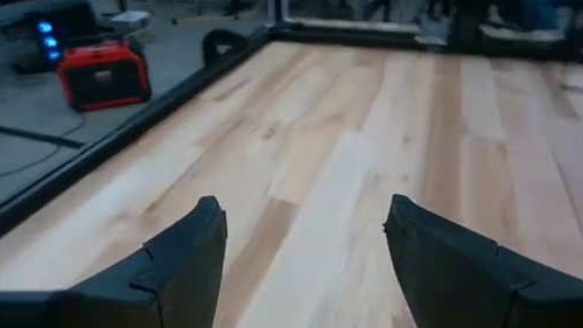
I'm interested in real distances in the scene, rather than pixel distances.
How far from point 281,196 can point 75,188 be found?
0.193 meters

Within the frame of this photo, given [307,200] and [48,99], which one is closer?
[307,200]

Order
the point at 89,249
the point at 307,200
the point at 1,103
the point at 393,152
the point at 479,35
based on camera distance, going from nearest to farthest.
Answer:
the point at 89,249 < the point at 307,200 < the point at 393,152 < the point at 479,35 < the point at 1,103

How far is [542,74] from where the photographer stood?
55.1cm

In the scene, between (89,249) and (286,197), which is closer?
(89,249)

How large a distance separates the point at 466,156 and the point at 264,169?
199 mm

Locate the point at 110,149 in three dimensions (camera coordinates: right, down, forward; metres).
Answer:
(-0.189, -0.015, 0.381)

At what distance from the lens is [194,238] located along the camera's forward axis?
0.253ft

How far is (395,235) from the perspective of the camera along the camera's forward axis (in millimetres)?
100

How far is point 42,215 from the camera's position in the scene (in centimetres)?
31.1

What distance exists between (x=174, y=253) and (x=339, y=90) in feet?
1.513

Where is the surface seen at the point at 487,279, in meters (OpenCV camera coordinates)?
(0.033, 0.019, 0.065)

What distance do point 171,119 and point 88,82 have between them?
2119 millimetres

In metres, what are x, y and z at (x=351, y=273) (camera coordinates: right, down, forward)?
(0.041, 0.075, 0.265)

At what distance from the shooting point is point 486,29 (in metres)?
0.661

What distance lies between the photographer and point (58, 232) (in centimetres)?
29.4

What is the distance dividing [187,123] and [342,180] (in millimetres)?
201

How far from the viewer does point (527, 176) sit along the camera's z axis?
1.157 feet

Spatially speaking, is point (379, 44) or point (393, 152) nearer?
point (393, 152)

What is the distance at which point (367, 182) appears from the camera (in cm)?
34.6

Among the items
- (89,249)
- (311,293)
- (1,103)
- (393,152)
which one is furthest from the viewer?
(1,103)

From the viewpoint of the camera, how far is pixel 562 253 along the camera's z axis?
28.1 centimetres

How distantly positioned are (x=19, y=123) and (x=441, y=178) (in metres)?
2.476
